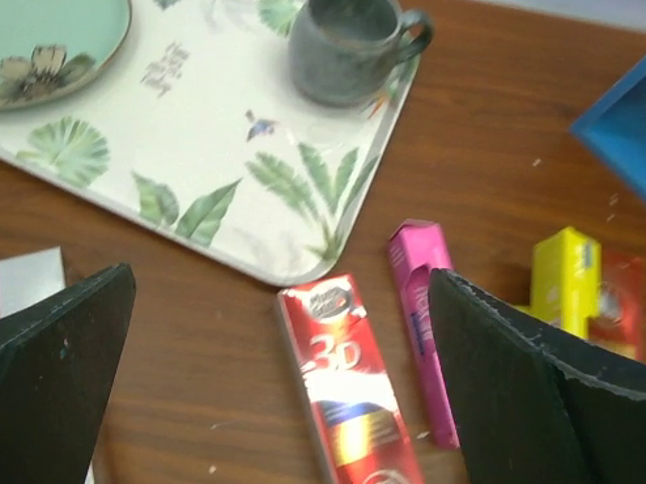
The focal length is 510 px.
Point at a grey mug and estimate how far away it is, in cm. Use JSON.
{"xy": [339, 41], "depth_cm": 40.5}
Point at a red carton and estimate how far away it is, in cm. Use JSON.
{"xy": [361, 434], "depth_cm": 32.7}
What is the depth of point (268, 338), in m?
0.383
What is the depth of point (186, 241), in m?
0.395
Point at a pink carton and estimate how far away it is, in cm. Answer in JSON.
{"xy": [417, 245], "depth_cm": 39.7}
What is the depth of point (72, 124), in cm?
42.8
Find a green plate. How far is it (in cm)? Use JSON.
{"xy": [7, 25], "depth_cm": 45.3}
